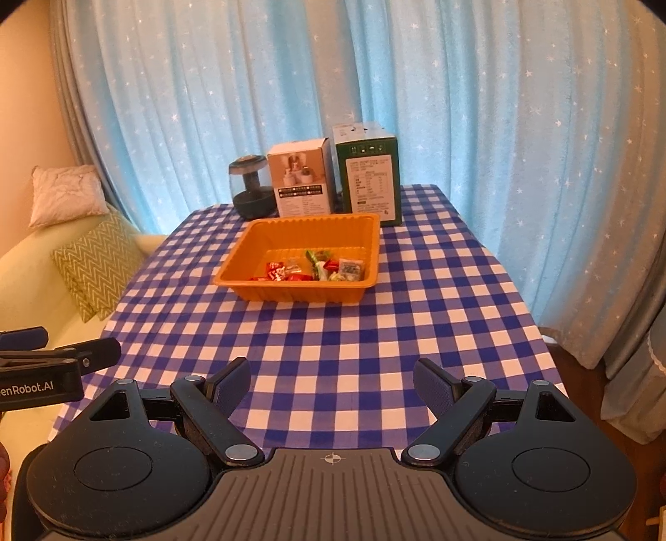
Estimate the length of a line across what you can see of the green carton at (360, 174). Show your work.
Actual size ~ 12.5 cm
Edge pixels: (339, 176), (399, 172)
Size in pixels = sqrt((399 - 339)**2 + (176 - 172)**2) = 60 px
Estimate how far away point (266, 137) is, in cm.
95.4
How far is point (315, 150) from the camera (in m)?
0.661
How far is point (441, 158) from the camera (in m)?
0.823
